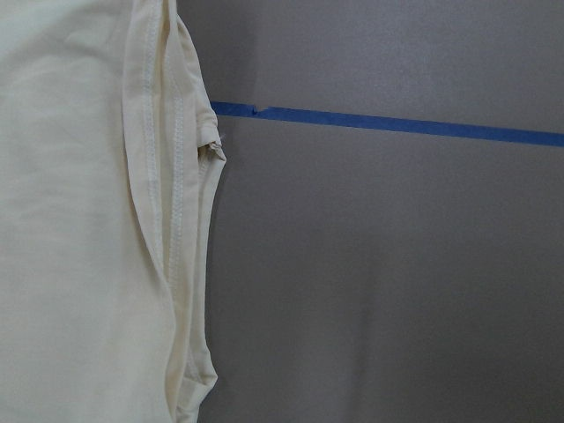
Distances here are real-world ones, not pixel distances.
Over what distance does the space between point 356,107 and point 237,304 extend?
0.553 ft

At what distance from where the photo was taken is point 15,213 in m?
0.28

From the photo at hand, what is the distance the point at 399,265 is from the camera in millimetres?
288

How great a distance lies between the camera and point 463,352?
279 millimetres

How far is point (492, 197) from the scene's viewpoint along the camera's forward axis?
0.967 ft

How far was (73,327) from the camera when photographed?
0.901ft

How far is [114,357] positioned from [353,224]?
18.8cm

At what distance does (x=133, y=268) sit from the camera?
0.28 metres

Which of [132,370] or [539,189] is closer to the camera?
[132,370]

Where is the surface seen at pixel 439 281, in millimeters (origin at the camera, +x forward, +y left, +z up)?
(286, -110, -50)

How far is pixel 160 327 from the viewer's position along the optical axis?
280mm

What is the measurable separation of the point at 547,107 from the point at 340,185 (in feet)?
0.55

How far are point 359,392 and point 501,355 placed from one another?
10.1cm

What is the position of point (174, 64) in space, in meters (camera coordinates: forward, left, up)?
(0.294, 0.079, 0.105)

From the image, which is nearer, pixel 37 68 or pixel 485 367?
pixel 485 367

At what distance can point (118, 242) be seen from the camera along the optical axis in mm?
282

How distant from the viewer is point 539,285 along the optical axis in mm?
285

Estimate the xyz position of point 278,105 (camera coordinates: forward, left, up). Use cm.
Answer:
(30.7, 0.4, 7.9)

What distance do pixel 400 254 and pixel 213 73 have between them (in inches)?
7.66

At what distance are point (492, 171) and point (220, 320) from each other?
223mm

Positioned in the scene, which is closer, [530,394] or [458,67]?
[530,394]
